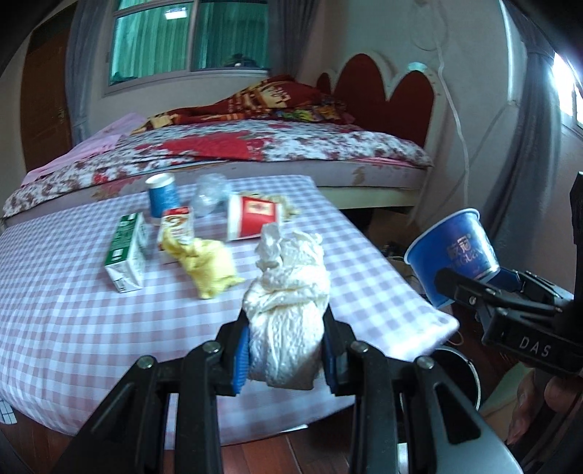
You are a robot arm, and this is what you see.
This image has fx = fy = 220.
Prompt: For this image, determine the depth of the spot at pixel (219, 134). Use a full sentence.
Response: Looking through the camera, the spot at pixel (219, 134) is about 26.4in away.

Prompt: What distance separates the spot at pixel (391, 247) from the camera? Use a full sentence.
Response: The estimated depth of the spot at pixel (391, 247) from the camera is 39.7in.

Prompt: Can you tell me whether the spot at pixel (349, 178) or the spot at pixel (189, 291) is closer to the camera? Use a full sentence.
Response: In the depth comparison of the spot at pixel (349, 178) and the spot at pixel (189, 291), the closer one is the spot at pixel (189, 291).

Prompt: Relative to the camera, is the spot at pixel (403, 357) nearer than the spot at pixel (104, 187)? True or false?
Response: True.

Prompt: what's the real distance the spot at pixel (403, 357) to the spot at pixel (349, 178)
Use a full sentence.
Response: Measured in 3D, the distance from the spot at pixel (403, 357) to the spot at pixel (349, 178) is 26.2in.

